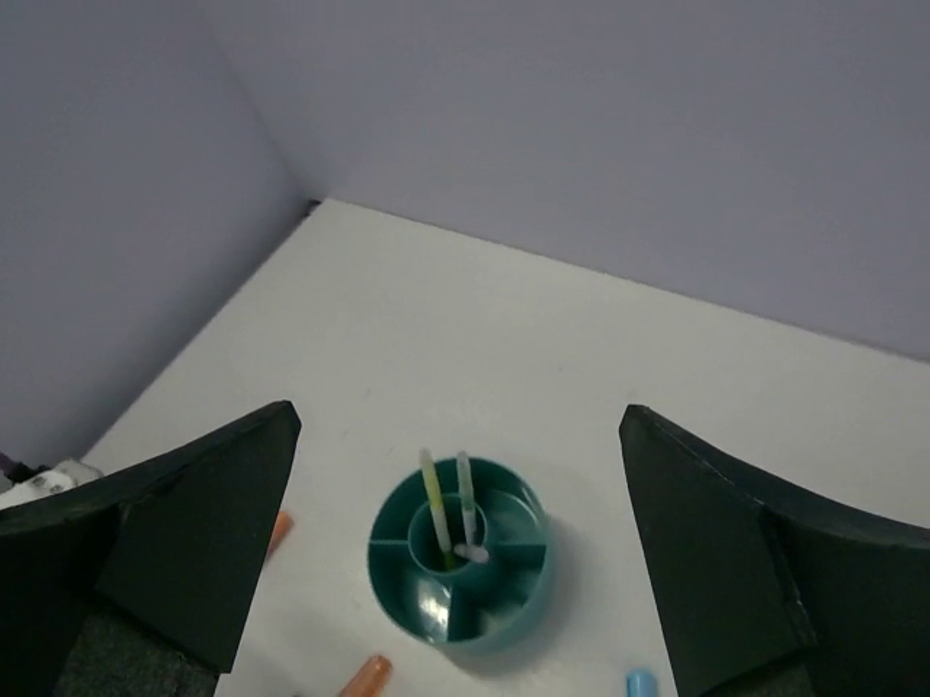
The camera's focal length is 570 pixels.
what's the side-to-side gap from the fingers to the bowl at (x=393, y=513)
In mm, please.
Left by 67 mm.
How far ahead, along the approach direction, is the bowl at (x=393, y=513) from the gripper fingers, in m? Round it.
0.12 m.
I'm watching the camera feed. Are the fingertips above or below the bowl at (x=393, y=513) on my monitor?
Above.
